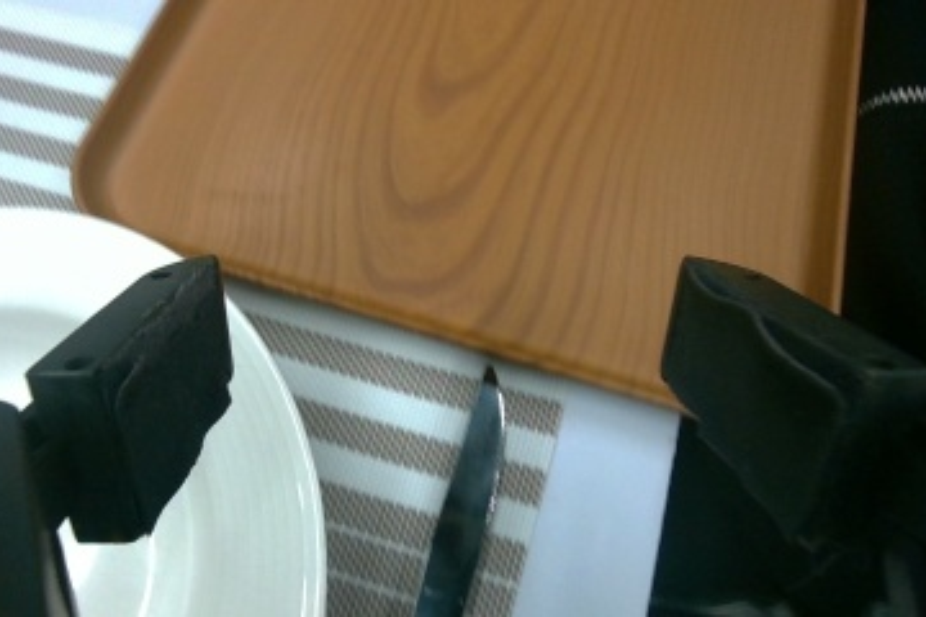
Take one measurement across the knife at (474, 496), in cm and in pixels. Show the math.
True span ≈ 1.5 cm
Edges: (447, 489), (494, 502)
Span in pixels = sqrt((494 - 447)^2 + (502 - 489)^2) = 49 px
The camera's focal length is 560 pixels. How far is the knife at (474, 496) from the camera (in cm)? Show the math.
Distance = focal length * true span / span in pixels = 560 * 1.5 / 49 = 17.1 cm
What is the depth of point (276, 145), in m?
0.215
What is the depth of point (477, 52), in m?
0.227
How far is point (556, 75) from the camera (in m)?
0.222
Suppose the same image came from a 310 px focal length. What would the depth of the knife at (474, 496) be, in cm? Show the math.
Distance = focal length * true span / span in pixels = 310 * 1.5 / 49 = 9.5 cm
